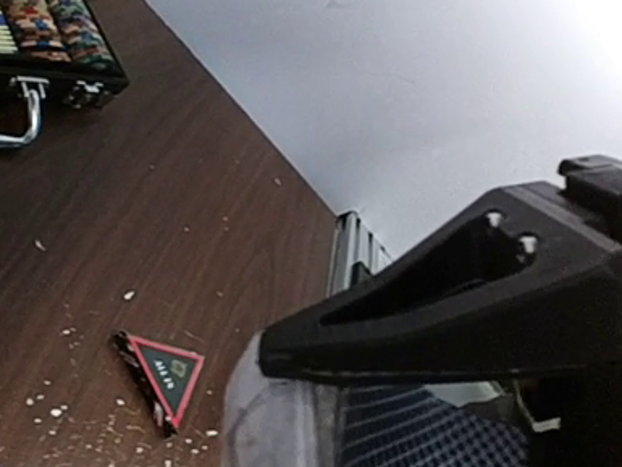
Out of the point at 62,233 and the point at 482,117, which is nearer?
the point at 62,233

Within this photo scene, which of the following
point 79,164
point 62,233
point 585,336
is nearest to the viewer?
point 585,336

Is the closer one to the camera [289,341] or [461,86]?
[289,341]

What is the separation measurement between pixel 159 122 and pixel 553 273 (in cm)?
43.8

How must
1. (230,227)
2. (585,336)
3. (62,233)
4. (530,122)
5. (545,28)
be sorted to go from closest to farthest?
1. (585,336)
2. (62,233)
3. (230,227)
4. (545,28)
5. (530,122)

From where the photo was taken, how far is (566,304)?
0.290ft

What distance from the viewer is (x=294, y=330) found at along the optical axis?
0.385ft

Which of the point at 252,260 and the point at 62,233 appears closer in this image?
the point at 62,233

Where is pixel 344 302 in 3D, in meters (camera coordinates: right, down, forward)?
(0.008, 0.016, 0.124)

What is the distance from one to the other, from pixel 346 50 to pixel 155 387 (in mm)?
485

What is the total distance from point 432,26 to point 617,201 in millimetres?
574

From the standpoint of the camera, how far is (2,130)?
310mm

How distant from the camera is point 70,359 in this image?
27.2 cm

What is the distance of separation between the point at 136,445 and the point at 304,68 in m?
0.508

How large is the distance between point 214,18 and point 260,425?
631mm

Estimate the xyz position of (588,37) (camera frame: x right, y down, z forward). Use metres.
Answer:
(0.353, -0.248, 0.600)

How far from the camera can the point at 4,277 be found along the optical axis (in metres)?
0.262

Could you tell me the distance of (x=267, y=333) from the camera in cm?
12.1

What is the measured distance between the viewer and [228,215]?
0.491m

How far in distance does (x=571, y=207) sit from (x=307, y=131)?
1.961 feet

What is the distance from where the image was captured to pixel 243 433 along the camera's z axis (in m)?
0.095

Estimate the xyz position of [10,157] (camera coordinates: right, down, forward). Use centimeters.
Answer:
(-19.0, -4.9, 30.6)

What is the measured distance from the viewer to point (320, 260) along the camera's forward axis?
1.972ft
